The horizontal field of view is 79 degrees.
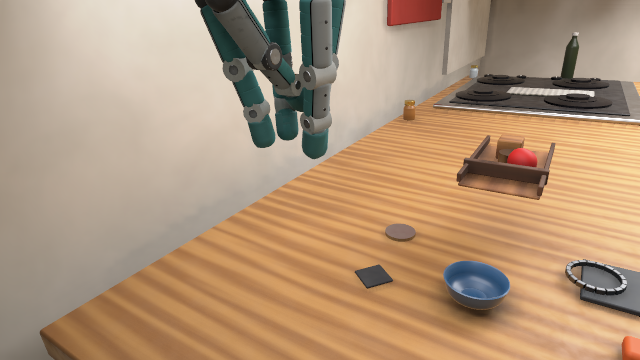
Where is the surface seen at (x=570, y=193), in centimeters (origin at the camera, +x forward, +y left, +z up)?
(107.6, -68.9, -3.7)

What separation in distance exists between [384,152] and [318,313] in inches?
34.22

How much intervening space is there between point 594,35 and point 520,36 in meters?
0.581

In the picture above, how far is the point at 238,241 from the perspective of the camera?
3.036ft

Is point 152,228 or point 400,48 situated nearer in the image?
point 152,228

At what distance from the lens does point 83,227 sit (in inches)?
34.33

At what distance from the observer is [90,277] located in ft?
2.973

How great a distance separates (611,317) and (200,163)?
99.2cm

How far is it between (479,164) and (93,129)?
81.5 centimetres

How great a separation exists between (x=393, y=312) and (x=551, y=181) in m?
0.760

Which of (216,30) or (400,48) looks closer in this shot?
(216,30)

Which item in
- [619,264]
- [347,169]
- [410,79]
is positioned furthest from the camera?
[410,79]

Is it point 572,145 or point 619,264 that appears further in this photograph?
point 572,145

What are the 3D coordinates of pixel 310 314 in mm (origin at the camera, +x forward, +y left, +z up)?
(690, 17, -237)

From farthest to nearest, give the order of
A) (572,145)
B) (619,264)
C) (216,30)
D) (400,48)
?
1. (400,48)
2. (572,145)
3. (619,264)
4. (216,30)

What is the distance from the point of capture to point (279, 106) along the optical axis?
31.5 centimetres

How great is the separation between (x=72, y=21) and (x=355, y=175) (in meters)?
0.834

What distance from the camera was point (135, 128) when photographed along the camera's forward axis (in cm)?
93.5

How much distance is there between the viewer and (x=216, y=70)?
111.1cm

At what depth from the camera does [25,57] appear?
2.380ft

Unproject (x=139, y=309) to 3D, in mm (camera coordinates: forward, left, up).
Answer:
(723, 333, -239)

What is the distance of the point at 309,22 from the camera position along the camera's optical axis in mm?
228

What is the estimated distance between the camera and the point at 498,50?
3.826 m
